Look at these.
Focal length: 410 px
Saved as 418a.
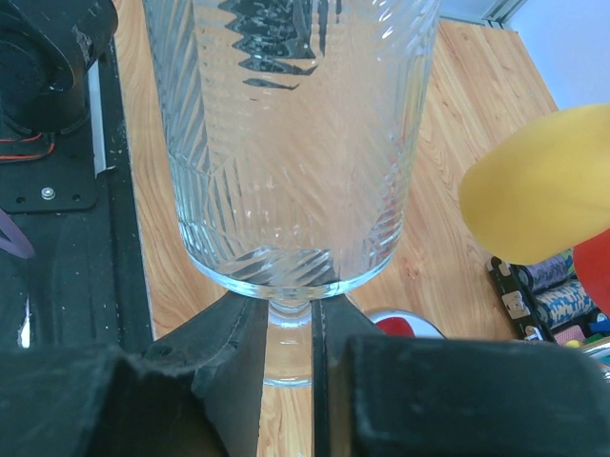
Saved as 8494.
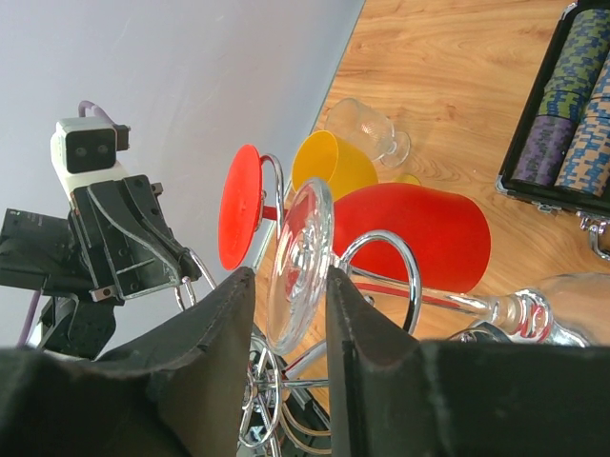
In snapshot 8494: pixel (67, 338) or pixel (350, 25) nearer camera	pixel (67, 338)
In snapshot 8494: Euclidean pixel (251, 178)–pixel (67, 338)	0.31 meters
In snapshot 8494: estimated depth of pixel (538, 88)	0.43 meters
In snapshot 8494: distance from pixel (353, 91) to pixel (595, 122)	0.42 meters
